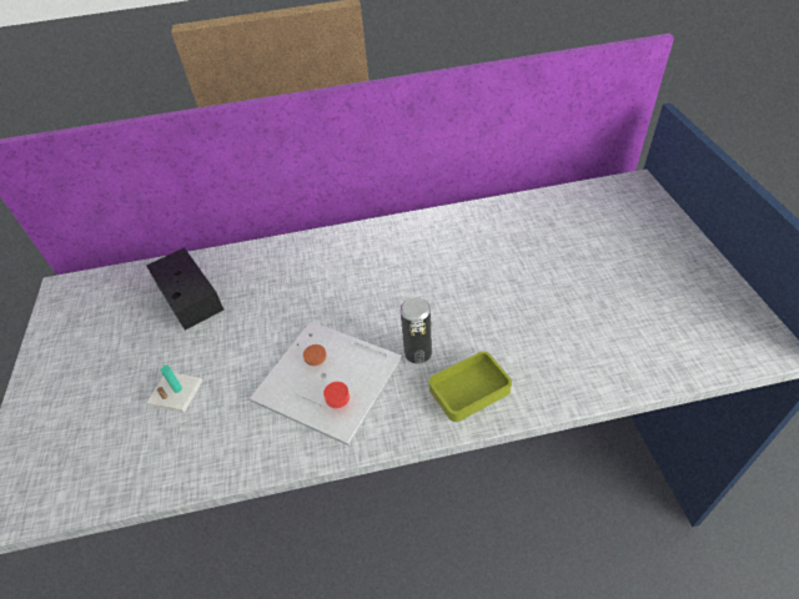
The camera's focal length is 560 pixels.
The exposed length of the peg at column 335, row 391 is 0.7 inches.
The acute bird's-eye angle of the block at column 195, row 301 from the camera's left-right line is 54°.
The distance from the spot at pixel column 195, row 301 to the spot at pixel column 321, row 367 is 11.8 inches.
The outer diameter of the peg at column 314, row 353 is 1.7 inches.
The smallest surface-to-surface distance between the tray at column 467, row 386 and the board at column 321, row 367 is 2.9 inches.
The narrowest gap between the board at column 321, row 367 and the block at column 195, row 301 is 7.5 inches.
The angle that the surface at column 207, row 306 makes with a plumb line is 0°.
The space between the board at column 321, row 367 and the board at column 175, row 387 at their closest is 4.3 inches.
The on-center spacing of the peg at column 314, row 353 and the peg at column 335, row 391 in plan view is 4.2 inches.
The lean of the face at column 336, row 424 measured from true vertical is 90°.
